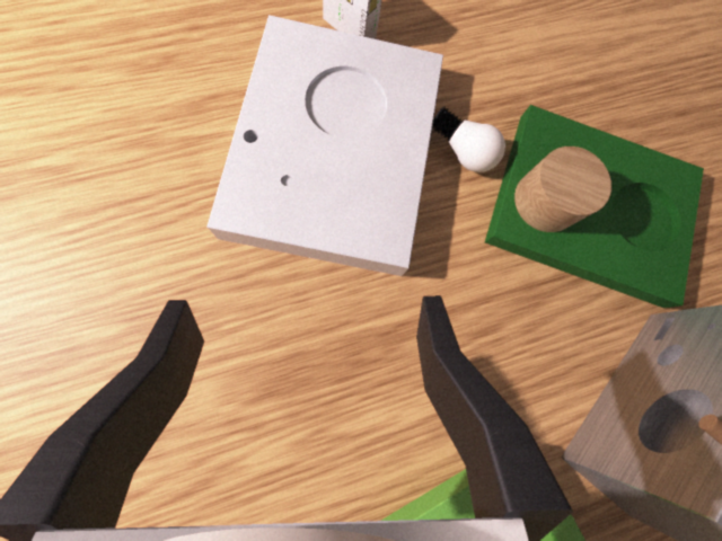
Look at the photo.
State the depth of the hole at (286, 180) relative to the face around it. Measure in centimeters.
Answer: 0.3 cm
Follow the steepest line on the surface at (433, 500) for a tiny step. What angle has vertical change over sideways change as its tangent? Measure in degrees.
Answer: 89°
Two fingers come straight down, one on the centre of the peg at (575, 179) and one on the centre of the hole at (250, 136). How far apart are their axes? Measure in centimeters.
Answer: 19.3 cm
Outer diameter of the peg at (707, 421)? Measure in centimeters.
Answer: 0.7 cm
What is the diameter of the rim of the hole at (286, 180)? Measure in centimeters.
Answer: 0.7 cm
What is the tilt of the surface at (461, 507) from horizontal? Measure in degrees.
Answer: 0°
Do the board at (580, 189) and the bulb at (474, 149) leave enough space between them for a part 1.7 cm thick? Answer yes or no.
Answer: no
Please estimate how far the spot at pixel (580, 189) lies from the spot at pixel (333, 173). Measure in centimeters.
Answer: 14.4 cm
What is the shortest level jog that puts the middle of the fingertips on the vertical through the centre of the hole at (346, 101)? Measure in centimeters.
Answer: 14.9 cm
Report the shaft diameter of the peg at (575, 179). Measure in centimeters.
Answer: 4.3 cm
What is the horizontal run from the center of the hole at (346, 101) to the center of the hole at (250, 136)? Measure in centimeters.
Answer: 6.4 cm
